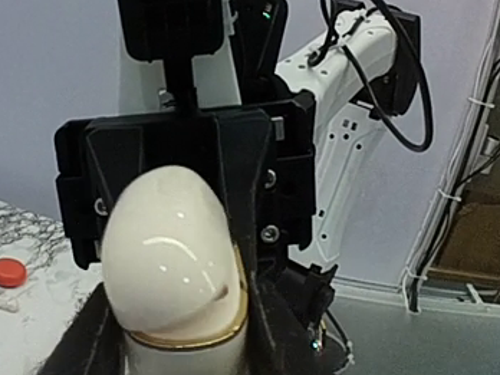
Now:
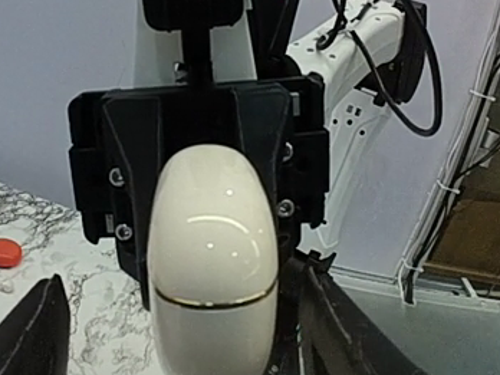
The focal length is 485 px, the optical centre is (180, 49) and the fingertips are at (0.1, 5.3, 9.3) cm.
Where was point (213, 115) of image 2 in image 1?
[195, 144]
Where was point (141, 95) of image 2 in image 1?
[124, 125]
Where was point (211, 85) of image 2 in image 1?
[196, 111]
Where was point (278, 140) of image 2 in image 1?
[258, 168]
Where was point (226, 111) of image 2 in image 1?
[208, 140]
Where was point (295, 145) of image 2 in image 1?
[278, 171]
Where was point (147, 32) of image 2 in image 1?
[129, 62]
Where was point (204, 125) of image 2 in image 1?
[186, 154]
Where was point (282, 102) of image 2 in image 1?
[263, 129]
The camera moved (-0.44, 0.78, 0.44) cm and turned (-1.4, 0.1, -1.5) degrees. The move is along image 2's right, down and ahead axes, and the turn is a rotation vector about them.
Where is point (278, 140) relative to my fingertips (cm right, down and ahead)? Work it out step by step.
Same point in image 1: (258, 168)
Lens distortion: too large to triangulate
Estimated depth ≈ 14.4 cm
Right of the camera = (x − centre x) × depth / focal length = (278 − 180) × 14.4 / 485 = 2.9 cm
Down from the camera = (y − centre y) × depth / focal length = (140 − 49) × 14.4 / 485 = 2.7 cm
From the fingertips = (right, down, depth) − fingertips = (2.9, 2.7, 14.4) − (0.1, 5.3, 9.3) = (2.8, -2.6, 5.1) cm
Between the fingers? no
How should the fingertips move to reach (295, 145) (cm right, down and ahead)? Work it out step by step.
Same point in image 1: (278, 171)
Lens distortion: too large to triangulate
Estimated depth ≈ 18.4 cm
Right of the camera ≈ 4.5 cm
Down from the camera ≈ 3.8 cm
From the fingertips = (right, down, depth) − fingertips = (4.5, 3.8, 18.4) − (0.1, 5.3, 9.3) = (4.4, -1.5, 9.1) cm
Between the fingers? no
